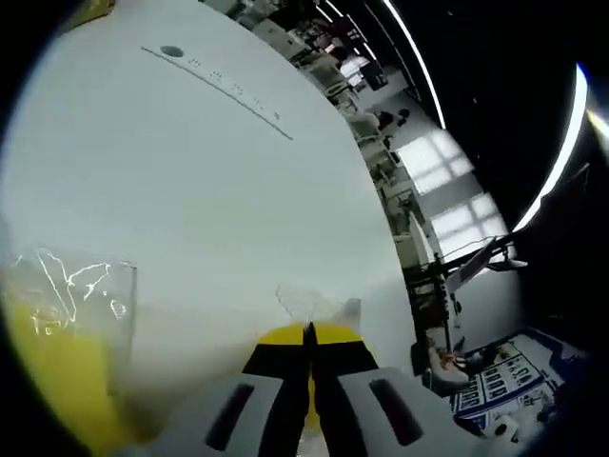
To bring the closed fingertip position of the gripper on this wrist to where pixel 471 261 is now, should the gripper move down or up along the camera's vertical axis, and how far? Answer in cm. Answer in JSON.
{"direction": "down", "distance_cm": 5.7}

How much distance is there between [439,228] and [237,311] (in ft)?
15.680

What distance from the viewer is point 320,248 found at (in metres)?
0.249

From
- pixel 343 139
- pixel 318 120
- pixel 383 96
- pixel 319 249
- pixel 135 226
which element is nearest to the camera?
pixel 135 226

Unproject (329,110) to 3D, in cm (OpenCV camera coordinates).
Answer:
(8.4, -46.9, 70.3)

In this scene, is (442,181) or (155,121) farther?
(442,181)

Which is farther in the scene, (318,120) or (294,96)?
(318,120)

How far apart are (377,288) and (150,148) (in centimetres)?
38.4

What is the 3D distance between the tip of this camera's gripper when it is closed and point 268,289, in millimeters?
49

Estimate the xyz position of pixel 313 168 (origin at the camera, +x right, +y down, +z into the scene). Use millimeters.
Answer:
(9, -104, 333)

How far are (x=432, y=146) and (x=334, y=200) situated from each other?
5492 millimetres

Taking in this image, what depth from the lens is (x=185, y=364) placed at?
0.084 metres

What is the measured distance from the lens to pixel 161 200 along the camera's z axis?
11.3 cm

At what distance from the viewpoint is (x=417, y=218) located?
4.168m

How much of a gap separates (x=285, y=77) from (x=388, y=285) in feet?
2.009

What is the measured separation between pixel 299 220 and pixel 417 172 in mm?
5174

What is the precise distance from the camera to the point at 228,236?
152 millimetres

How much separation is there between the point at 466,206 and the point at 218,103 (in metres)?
5.017

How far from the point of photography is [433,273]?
0.637 meters

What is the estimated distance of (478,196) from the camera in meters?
3.390

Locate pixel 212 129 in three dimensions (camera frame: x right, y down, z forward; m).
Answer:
(-0.101, -0.105, 0.176)

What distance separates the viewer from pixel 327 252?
0.851 ft

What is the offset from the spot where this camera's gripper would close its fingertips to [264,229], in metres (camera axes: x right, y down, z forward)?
(-0.039, -0.050, 0.062)

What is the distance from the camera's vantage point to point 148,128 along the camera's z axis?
4.48 inches

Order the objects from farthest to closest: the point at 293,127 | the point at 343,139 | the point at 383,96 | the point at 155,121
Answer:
the point at 383,96 → the point at 343,139 → the point at 293,127 → the point at 155,121

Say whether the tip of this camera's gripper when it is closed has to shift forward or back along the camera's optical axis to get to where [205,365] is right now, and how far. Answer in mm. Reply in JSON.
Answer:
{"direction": "back", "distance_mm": 31}

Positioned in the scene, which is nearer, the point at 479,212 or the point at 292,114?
the point at 292,114
